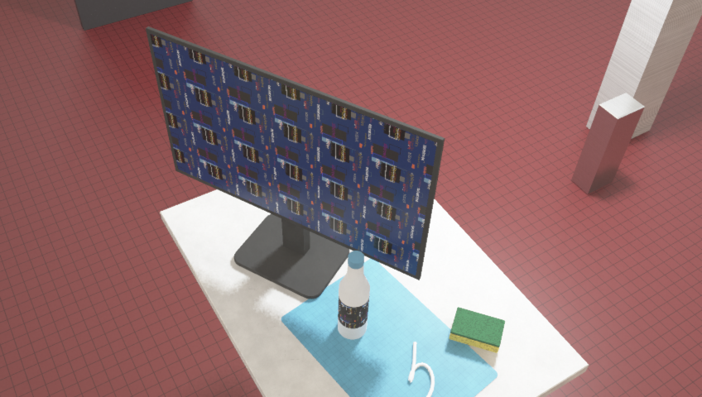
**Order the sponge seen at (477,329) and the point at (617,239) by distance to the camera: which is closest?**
the sponge seen at (477,329)

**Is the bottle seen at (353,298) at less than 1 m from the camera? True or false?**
false

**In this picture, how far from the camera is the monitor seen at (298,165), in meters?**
1.35 m

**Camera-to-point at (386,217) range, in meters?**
1.32 m

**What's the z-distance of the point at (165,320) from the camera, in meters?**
2.26 m

